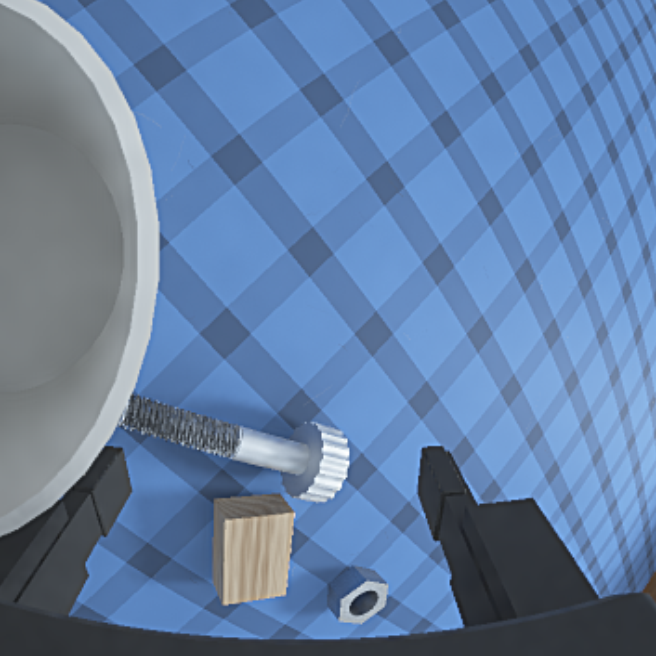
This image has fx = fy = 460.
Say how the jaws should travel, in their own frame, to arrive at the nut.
32mm right / 86mm down / 34mm forward.
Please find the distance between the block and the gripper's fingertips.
45mm.
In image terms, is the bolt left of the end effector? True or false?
False.
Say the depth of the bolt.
156mm.
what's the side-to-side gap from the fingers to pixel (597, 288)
193mm right.
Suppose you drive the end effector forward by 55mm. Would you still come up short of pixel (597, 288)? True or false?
True.
